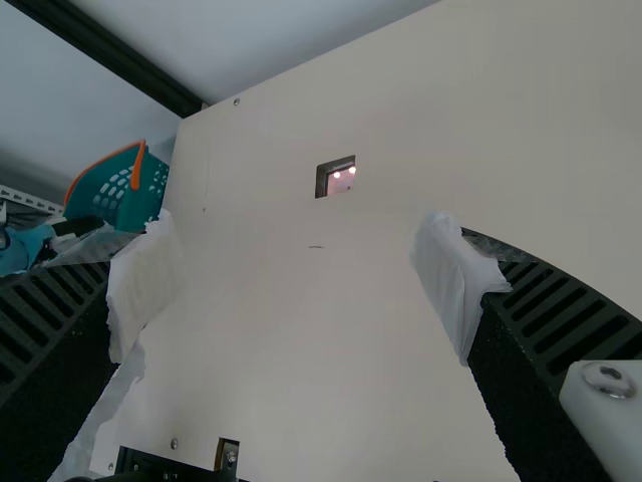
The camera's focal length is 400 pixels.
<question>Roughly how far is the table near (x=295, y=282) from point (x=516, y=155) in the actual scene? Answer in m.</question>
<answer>It's about 0.298 m.</answer>
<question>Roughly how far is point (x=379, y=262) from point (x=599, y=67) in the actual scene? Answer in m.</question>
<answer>It's about 0.294 m.</answer>
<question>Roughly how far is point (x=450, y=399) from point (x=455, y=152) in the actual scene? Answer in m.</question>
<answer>It's about 0.262 m.</answer>
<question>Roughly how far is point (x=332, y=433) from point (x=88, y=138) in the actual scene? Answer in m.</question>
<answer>It's about 0.910 m.</answer>
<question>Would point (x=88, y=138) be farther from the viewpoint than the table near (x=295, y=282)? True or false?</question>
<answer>true</answer>
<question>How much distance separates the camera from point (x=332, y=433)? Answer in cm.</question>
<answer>42.9 cm, roughly.</answer>
